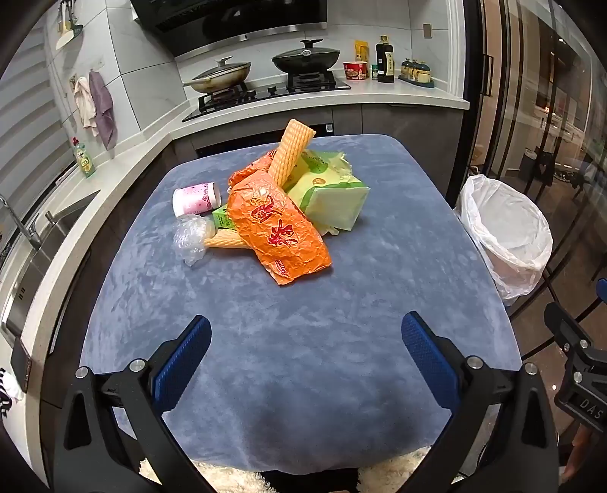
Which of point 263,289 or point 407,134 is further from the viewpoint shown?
point 407,134

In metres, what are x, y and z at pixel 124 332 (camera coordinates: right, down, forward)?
(-0.280, 0.135, 0.265)

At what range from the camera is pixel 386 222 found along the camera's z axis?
35.6cm

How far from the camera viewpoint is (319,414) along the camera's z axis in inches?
7.48

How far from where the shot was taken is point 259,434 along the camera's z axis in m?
0.178

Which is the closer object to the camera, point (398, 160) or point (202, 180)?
point (398, 160)

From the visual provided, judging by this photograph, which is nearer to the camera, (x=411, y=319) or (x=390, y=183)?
(x=411, y=319)

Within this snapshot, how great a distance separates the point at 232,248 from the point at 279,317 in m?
0.145

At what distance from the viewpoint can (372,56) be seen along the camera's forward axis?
993 millimetres

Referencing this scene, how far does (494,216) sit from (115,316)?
848mm

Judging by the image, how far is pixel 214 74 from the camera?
771 mm

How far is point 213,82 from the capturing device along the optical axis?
795 millimetres

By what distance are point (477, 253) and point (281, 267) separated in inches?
11.89

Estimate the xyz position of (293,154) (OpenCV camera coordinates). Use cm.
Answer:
(-1.3, -11.9, 28.5)

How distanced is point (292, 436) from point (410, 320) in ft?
0.600

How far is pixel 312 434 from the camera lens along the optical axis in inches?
6.90

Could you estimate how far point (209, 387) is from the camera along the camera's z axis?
215mm

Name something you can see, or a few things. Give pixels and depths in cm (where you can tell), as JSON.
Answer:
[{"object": "kitchen counter", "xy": [379, 97], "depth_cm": 73.7}, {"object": "orange wrapper", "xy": [276, 228], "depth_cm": 28.0}, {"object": "pink paper cup", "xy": [195, 198], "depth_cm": 39.6}, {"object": "blue-grey table", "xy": [303, 341], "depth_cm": 24.7}, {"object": "sink", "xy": [47, 251]}]
